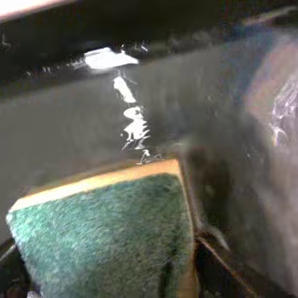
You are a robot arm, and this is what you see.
> How far away does the green sponge at pixel (105, 224) sit from the point where this was shot in centimetres? Roughly is fine.
~8cm
> Work out how much the end effector should move sideways and vertically to point at the green sponge at pixel (105, 224). I need it in centimetres. Roughly is fine.
left by 0cm / up by 2cm
